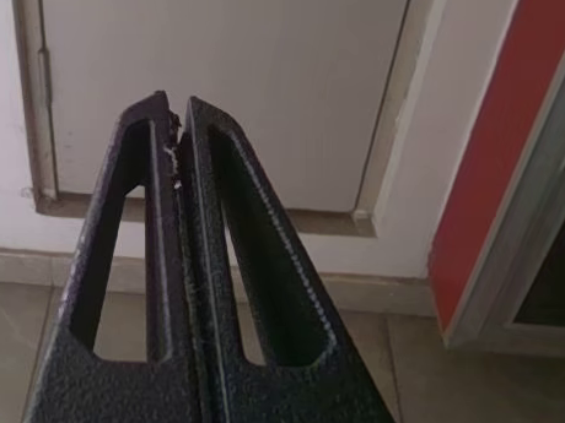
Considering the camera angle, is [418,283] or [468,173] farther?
[418,283]

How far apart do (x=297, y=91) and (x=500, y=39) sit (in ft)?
0.904

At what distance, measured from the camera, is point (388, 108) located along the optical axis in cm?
123.2

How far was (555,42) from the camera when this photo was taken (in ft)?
3.176

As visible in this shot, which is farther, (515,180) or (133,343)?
(133,343)

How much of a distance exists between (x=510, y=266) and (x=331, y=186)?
0.310 meters

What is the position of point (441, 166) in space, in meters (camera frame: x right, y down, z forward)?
(0.229, -0.071, 1.271)

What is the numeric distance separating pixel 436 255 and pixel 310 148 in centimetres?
26.8

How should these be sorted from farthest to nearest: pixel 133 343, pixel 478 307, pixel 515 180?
pixel 133 343 > pixel 478 307 > pixel 515 180

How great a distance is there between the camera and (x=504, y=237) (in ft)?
3.660

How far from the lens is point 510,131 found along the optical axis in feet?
3.541

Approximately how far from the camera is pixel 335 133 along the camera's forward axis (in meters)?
1.261

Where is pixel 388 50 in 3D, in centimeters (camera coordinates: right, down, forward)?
(14.3, -22.7, 116.2)

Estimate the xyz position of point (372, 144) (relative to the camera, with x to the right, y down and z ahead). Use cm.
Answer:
(13.2, -10.6, 128.2)

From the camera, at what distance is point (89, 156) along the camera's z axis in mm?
1267

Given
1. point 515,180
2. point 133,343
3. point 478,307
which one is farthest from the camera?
point 133,343

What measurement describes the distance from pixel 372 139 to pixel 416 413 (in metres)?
0.447

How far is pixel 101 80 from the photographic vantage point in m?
1.164

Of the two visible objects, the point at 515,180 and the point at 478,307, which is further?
the point at 478,307

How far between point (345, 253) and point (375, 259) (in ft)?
0.174

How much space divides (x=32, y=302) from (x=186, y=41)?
0.575m

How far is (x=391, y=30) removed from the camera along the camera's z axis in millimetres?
1140

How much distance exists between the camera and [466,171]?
48.74 inches
